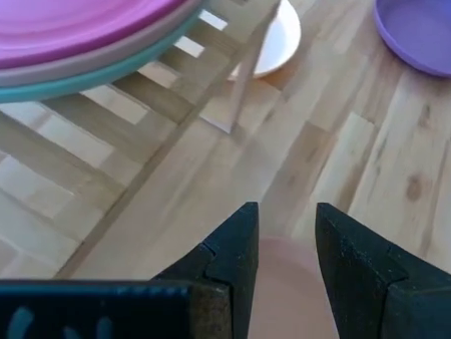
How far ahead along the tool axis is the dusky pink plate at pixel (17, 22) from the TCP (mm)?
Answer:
47 millimeters
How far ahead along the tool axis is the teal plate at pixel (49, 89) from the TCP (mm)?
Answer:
35 millimeters
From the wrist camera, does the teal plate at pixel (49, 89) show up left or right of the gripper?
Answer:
Left
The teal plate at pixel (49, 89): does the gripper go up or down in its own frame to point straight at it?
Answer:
Up
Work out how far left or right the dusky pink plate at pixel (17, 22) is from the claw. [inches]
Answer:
Left 4 inches
